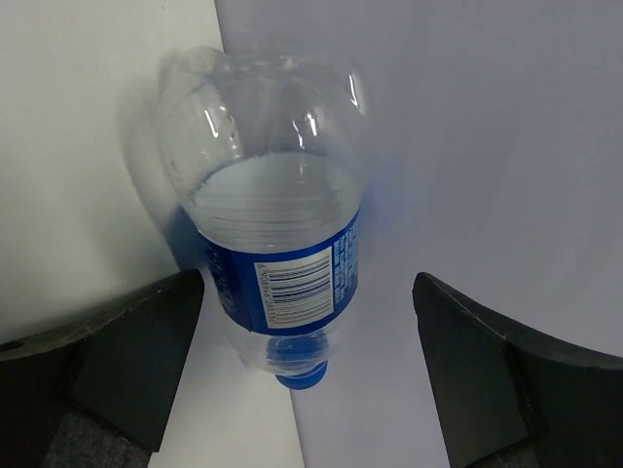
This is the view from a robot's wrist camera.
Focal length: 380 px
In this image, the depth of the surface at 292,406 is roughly 30.5 centimetres.
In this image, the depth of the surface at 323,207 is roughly 11.9 centimetres.
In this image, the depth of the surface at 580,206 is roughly 12.9 centimetres.
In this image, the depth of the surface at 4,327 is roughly 8.8 centimetres.
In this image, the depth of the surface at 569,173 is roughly 12.4 centimetres.
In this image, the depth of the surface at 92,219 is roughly 10.3 centimetres.
